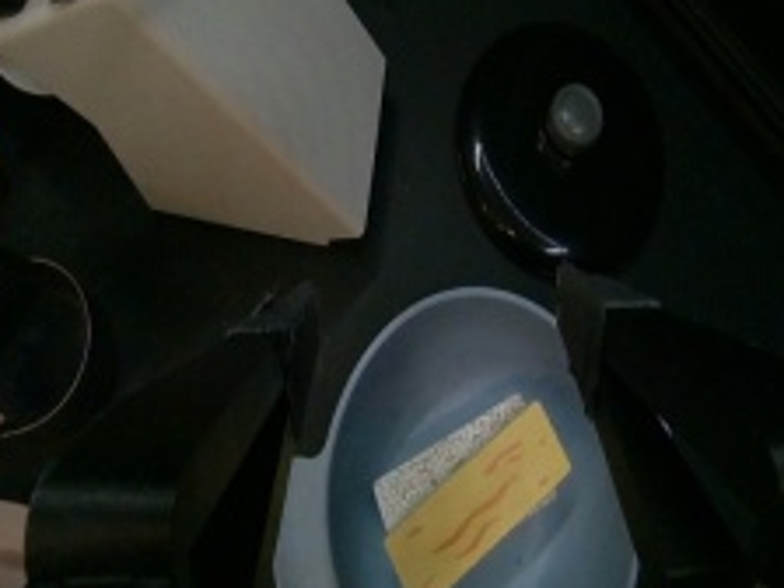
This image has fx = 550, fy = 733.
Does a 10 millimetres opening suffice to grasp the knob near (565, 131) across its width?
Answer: No
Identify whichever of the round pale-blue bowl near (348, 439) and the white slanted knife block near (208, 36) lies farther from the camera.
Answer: round pale-blue bowl
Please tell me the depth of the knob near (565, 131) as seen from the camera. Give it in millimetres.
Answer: 276
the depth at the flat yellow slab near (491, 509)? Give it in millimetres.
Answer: 216
